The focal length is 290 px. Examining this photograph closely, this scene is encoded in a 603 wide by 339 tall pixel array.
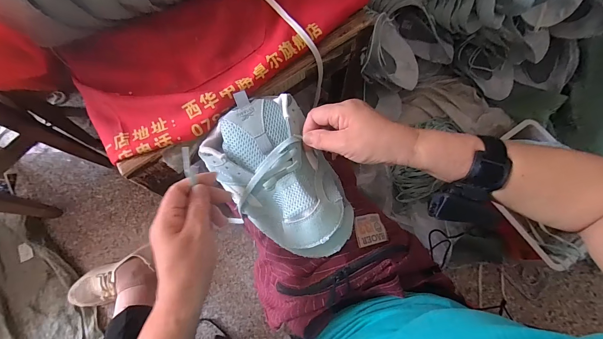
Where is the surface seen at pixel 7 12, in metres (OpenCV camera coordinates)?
(-0.350, -0.187, 0.340)

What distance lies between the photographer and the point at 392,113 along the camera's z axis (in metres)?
0.843

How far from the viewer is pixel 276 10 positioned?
0.418 metres

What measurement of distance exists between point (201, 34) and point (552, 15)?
76.6cm

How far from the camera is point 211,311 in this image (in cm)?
75.3

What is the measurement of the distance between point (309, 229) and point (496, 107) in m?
0.767

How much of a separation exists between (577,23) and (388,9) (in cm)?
46.8

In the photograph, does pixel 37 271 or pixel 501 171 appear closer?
pixel 501 171

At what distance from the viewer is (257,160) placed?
0.345 metres

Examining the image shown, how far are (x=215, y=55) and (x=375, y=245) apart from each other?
0.349 m

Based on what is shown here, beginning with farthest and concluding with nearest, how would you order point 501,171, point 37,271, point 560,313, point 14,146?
point 37,271, point 560,313, point 14,146, point 501,171

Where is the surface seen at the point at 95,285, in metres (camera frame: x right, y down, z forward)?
(-0.507, 0.285, 0.702)

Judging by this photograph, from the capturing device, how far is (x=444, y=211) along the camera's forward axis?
0.985 feet

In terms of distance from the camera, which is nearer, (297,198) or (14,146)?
(297,198)

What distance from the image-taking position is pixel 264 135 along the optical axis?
344 mm

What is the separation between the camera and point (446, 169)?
286 millimetres

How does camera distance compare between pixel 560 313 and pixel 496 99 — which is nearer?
pixel 560 313

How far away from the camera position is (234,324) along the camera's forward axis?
0.746 metres

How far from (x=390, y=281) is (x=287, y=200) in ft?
0.522

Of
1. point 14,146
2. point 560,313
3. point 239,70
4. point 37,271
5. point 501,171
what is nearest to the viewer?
point 501,171

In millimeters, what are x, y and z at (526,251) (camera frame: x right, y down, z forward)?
(572, 209, 726)

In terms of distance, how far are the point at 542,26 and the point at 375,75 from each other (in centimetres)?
39.3

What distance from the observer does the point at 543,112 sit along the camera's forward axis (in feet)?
2.332
